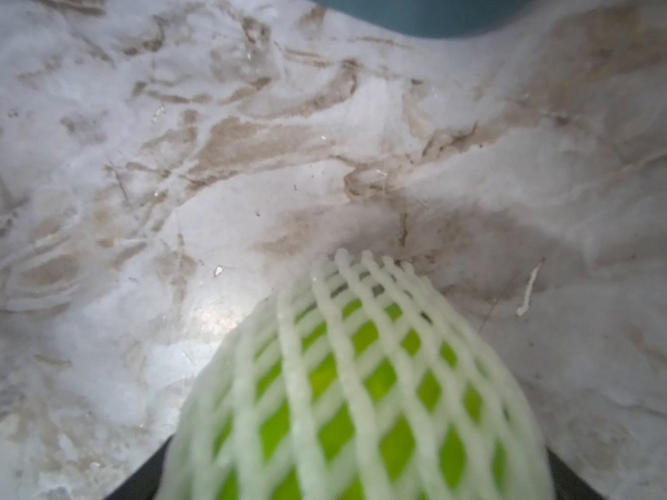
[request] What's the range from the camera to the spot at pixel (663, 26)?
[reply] 3 in.
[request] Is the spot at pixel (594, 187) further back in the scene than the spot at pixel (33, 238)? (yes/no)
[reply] No.
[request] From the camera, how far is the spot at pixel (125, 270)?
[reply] 5 in.
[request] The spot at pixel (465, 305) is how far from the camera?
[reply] 4 in.
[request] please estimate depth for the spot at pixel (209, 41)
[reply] 4 in.
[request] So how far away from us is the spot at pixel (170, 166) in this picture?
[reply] 4 in.
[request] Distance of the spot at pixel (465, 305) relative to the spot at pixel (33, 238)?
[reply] 7 in.
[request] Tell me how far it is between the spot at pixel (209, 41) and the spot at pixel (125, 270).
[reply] 3 in.
